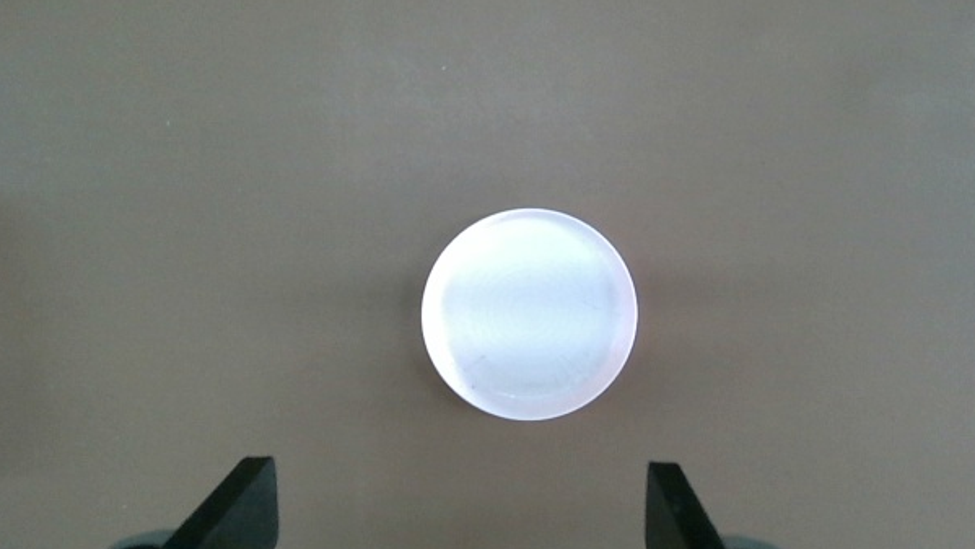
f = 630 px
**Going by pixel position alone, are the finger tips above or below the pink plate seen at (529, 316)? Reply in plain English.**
The finger tips appear below the pink plate seen at (529, 316) in the photo.

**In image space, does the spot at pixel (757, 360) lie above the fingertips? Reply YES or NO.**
YES.

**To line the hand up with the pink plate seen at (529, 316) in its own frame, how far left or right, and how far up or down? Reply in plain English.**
In the gripper's frame, pointing the fingers straight at the pink plate seen at (529, 316) calls for a shift of 3.3 centimetres right and 4.6 centimetres down.

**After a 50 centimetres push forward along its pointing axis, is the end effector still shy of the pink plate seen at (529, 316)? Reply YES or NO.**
NO

